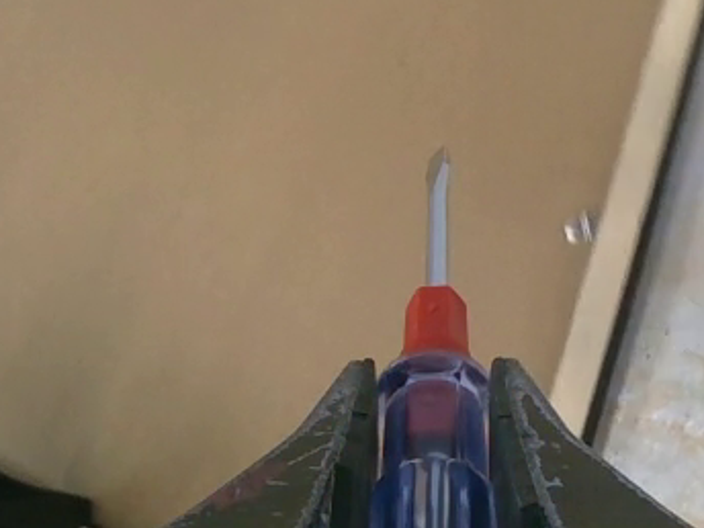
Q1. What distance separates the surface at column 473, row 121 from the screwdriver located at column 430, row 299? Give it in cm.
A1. 21.3 cm.

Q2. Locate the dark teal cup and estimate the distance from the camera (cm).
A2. There isn't a dark teal cup in this view.

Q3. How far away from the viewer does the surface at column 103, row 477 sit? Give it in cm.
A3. 44.2 cm.

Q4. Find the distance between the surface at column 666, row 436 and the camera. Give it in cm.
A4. 31.6 cm.

